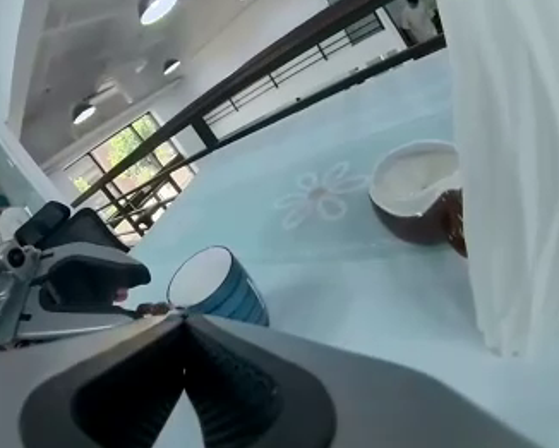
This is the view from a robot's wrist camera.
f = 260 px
**Tell me: the spot at pixel (28, 251) or the spot at pixel (271, 248), which is nearer the camera?
(A) the spot at pixel (28, 251)
(B) the spot at pixel (271, 248)**
A

**Based on this photo, what's the distance between the spot at pixel (90, 258) and the spot at pixel (204, 69)?
(A) 638.6 cm
(B) 179.7 cm
(C) 338.8 cm
(D) 95.3 cm**
A

**What's farther from the viewpoint: the spot at pixel (90, 258) or the spot at pixel (357, 165)?
(A) the spot at pixel (357, 165)
(B) the spot at pixel (90, 258)**
A

